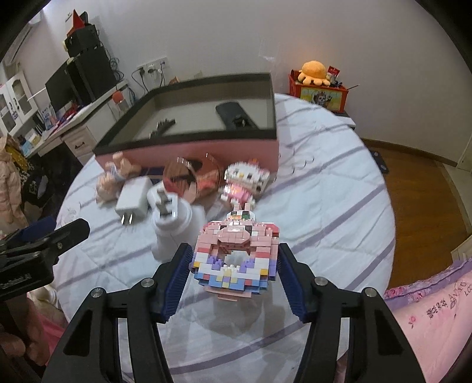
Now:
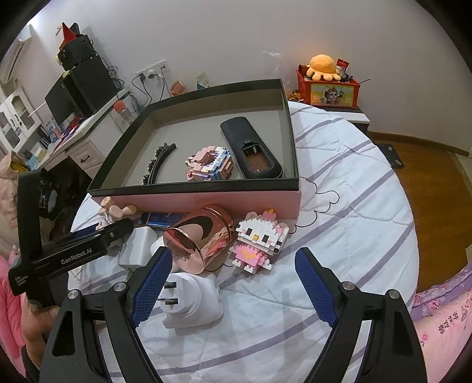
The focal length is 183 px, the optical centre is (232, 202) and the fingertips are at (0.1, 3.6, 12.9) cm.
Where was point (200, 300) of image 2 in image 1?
[191, 218]
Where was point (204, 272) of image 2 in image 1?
[196, 202]
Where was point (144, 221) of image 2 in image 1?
[143, 174]
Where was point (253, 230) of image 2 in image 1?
[240, 170]
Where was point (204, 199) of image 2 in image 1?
[198, 148]
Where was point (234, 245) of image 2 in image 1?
[222, 186]
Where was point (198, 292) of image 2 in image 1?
[190, 211]
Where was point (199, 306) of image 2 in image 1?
[190, 224]
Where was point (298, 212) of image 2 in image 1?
[278, 166]
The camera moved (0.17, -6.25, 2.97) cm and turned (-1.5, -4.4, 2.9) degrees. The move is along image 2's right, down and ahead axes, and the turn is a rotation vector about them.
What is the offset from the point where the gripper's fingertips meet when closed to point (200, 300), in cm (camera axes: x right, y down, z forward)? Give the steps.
Same point in image 1: (191, 218)
Lens distortion: too large to triangulate
Depth by eye ≈ 12.0 cm
Right of the camera ≈ -2.4 cm
Down from the camera ≈ 7.3 cm
Offset = (right, down, depth) - fingertips = (-2.4, 7.3, 12.0) - (0.1, 3.6, 12.9) = (-2.5, 3.7, -0.9) cm
Would closing now pinch that exact spot? no
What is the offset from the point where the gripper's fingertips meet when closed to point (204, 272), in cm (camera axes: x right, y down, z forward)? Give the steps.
Same point in image 1: (196, 202)
Lens distortion: small
Corrected for the turn = (196, 202) rotated by (1.5, 4.4, -2.9) degrees = (210, 199)
Disparity in y = 199 - 272 = -73 px
Pixels from centre = 199 - 202 = -3 px
Depth = (focal length × move down - pixels from centre × move ahead) / disparity = (183 × (-6.25) - (-3) × 2.97) / (-73) = (-1143.75 - (-8.91)) / (-73) = -1134.84 / (-73) = 15.5 cm
Right of the camera ≈ -2.6 cm
Down from the camera ≈ 6.3 cm
Offset = (right, down, depth) - fingertips = (-2.6, 6.3, 15.5) - (0.1, 3.6, 12.9) = (-2.7, 2.7, 2.6) cm
Would closing now pinch that exact spot? no
